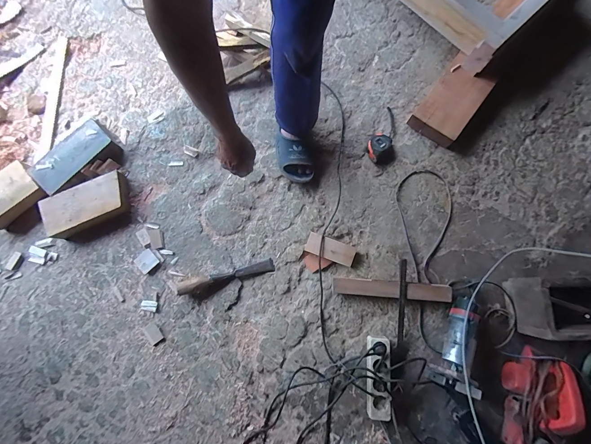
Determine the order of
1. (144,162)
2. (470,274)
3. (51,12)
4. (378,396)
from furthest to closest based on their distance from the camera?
(51,12), (144,162), (470,274), (378,396)

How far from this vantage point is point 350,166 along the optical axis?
93.8 cm

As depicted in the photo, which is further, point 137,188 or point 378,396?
point 137,188

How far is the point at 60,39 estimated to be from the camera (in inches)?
40.60

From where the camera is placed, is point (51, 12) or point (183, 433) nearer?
point (183, 433)

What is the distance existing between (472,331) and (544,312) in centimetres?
16.6

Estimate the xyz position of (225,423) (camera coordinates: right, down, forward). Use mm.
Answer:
(-190, 546, 777)

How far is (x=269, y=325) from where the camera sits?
0.829 metres

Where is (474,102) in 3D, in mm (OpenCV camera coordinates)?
(564, -377, 901)

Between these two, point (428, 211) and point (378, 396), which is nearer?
point (378, 396)

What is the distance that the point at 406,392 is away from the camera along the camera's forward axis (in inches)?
30.06

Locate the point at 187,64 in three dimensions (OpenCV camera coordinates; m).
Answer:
(-0.140, -0.205, 0.373)

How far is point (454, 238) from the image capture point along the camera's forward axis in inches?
34.03

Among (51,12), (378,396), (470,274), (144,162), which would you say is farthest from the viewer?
(51,12)

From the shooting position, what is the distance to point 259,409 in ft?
2.587

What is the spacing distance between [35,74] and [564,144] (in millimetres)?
1786

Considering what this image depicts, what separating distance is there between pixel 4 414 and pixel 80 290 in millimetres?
364

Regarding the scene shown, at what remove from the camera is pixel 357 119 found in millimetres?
965

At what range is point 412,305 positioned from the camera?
82.8cm

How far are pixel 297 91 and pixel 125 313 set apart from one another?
78.6 cm

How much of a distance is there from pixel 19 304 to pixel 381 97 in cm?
130.2

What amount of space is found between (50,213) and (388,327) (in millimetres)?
1044

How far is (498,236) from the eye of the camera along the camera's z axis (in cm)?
86.3
